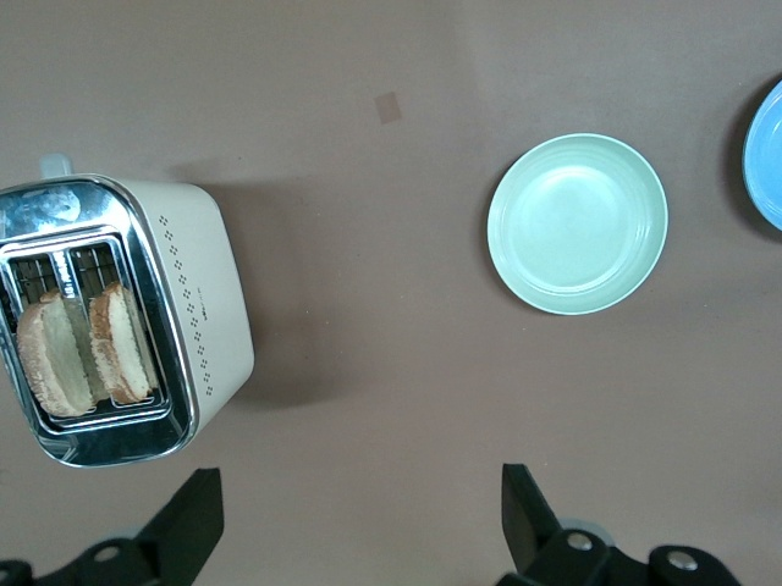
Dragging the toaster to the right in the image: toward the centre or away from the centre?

toward the centre

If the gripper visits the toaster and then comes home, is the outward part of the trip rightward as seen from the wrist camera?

no

